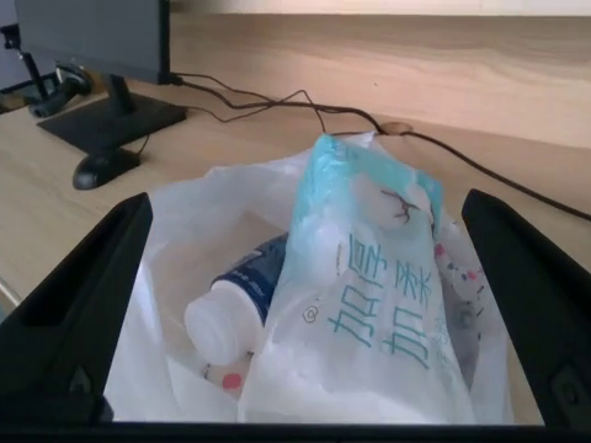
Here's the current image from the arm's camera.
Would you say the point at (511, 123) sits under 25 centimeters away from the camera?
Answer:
No
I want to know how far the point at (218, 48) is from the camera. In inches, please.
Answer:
The distance between the lens and the point at (218, 48) is 27.7 inches.
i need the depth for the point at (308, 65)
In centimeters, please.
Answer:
The point at (308, 65) sits 61.8 centimeters from the camera.
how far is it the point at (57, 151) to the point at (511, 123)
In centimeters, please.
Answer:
The distance separating the point at (57, 151) and the point at (511, 123) is roughly 65.1 centimeters.
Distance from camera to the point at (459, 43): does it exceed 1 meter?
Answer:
No
